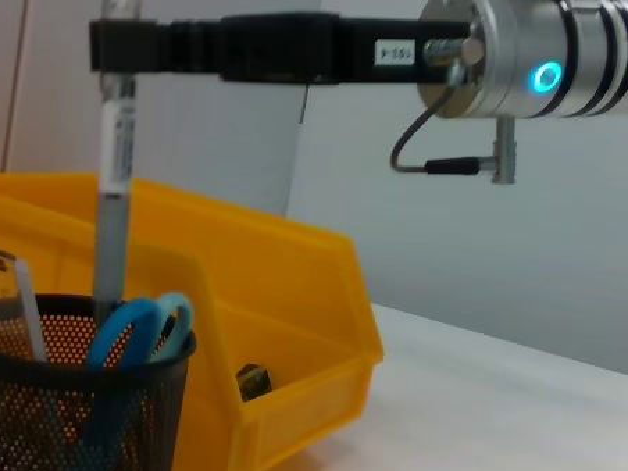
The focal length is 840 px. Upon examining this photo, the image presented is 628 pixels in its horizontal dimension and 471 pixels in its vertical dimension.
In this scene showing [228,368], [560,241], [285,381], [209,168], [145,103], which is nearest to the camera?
[228,368]

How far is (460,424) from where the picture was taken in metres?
0.56

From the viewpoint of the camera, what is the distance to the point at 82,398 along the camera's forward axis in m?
0.27

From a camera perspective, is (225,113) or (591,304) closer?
(225,113)

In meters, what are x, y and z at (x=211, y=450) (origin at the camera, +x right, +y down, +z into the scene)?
(-0.044, 0.093, 0.375)

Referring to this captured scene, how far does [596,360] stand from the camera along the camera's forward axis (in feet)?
2.79

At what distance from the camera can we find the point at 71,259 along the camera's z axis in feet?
1.35

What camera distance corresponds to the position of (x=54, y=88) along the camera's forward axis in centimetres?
53.9

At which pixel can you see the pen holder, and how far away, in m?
(49,452), 0.279 m

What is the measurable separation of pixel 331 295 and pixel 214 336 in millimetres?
127

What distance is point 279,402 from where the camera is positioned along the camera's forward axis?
390 millimetres

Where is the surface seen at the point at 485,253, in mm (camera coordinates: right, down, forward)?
(174, 18, 851)

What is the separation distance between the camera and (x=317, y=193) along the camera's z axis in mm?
884

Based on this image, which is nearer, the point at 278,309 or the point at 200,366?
the point at 200,366

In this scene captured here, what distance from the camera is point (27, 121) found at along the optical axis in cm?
52.5

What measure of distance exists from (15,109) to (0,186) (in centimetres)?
5.8

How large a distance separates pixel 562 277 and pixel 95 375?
2.128 feet

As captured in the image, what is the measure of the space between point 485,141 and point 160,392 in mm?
604
